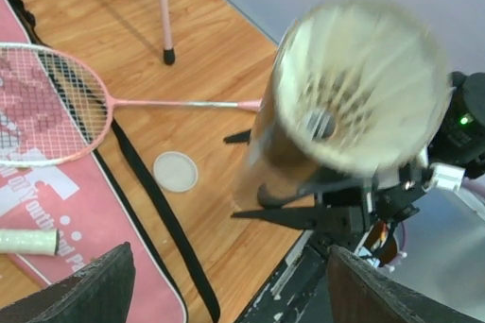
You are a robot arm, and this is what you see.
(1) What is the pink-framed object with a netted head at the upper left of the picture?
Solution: It is a badminton racket.
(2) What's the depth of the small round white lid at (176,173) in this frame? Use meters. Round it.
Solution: 0.60 metres
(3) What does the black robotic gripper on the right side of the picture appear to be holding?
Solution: A tan cylindrical tube
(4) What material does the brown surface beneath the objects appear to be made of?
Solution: Wood or wood-look material
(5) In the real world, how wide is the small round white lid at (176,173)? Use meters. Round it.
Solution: 0.07 metres
